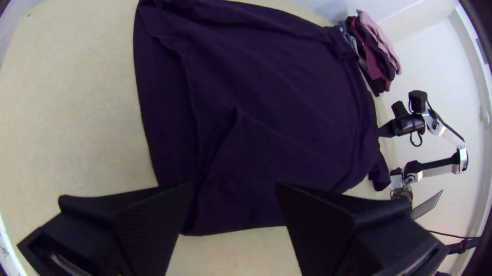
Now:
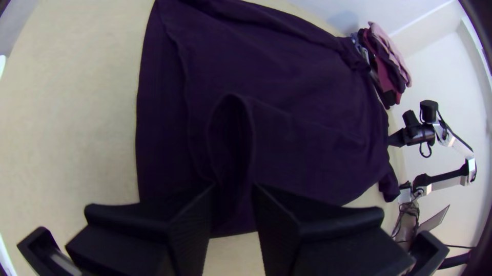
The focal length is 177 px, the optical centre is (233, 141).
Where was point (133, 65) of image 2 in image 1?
[123, 83]
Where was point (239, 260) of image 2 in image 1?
[236, 254]
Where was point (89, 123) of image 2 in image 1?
[89, 146]
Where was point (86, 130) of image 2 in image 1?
[88, 153]
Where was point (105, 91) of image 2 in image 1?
[99, 113]
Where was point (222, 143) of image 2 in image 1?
[213, 152]
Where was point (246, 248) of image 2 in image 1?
[241, 243]
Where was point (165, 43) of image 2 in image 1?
[152, 57]
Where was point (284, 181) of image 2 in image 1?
[272, 180]
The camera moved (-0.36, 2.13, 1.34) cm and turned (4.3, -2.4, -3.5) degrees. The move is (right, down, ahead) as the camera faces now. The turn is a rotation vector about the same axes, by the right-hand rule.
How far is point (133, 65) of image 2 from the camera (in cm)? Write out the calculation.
Same point in image 1: (123, 83)
Lens distortion: too large to triangulate
Depth by eye ≈ 14.2 cm
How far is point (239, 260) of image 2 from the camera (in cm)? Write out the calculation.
Same point in image 1: (236, 254)
Lens distortion: too large to triangulate
Depth by eye ≈ 14.1 cm
